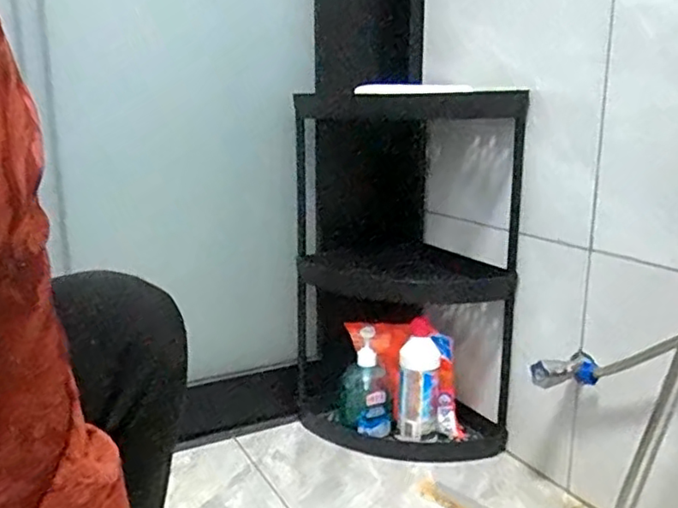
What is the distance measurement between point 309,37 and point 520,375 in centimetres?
62.1

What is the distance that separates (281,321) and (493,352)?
354 millimetres

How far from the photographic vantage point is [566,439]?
2.942 feet

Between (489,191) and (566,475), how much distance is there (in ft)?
1.42

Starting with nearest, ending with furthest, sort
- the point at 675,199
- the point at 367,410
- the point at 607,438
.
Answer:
the point at 675,199 < the point at 607,438 < the point at 367,410

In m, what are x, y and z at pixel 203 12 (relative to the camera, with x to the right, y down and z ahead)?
(-0.217, -0.386, 1.006)

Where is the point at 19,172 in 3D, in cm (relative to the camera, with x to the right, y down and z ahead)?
(-11.9, -3.0, 23.4)

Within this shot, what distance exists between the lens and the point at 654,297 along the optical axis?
2.482ft

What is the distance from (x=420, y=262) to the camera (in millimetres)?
1093

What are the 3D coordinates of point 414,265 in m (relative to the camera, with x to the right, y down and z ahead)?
(0.132, 0.020, 1.097)

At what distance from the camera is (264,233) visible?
105.3 centimetres

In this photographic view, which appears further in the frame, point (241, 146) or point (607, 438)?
point (241, 146)

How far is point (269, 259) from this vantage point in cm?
105.9

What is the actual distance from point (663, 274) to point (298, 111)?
0.57 meters

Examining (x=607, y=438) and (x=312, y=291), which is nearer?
(x=607, y=438)

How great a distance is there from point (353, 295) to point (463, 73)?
417 mm

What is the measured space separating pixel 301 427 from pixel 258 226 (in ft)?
1.14

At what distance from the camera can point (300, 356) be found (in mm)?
1095

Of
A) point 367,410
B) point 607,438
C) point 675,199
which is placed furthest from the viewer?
point 367,410

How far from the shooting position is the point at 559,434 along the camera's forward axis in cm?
90.9

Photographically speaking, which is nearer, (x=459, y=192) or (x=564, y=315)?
(x=564, y=315)

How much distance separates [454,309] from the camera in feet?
3.55

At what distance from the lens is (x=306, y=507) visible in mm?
867
